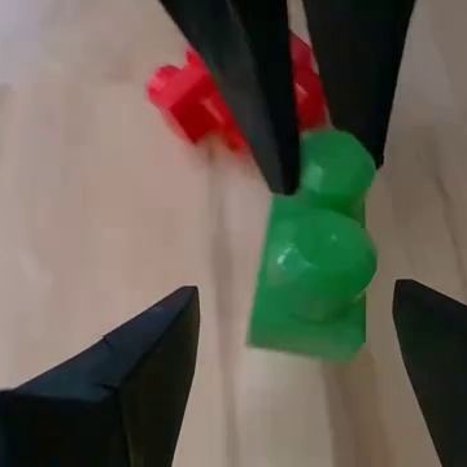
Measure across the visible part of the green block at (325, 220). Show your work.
Actual size ~ 6.5 cm
Opposite edges: (304, 353), (340, 131)
Apparent size = sqrt((340 - 304)**2 + (353 - 131)**2) = 225 px
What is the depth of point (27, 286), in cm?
23.8
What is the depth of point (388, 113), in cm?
12.4
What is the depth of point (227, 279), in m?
0.217
